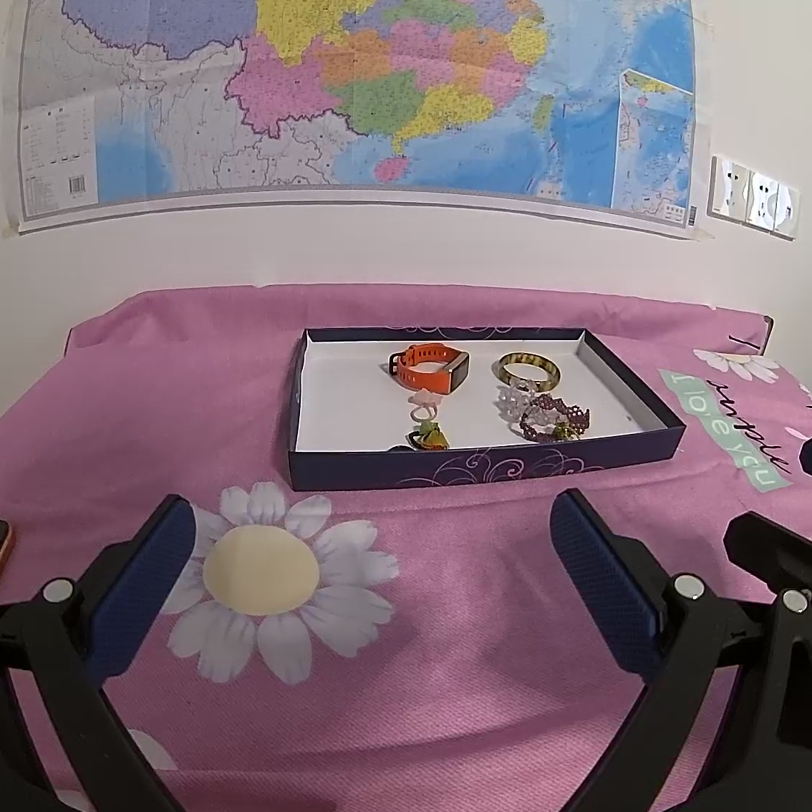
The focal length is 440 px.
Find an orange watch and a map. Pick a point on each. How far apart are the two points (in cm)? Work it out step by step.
Orange watch: at (441, 382), depth: about 36.5 cm
Map: at (195, 55), depth: about 37.0 cm
Difference in the image plane: about 44.2 cm
Depth difference = 37.0 - 36.5 = 0.5 cm
Distance = sqrt(difference in the image plane^2 + depth difference^2) = sqrt(44.2^2 + 0.5^2) = 44.2 cm
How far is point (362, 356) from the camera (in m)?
0.424
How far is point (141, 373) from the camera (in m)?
0.395
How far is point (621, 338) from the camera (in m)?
0.462
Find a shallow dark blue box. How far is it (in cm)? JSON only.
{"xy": [358, 394], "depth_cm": 37.0}
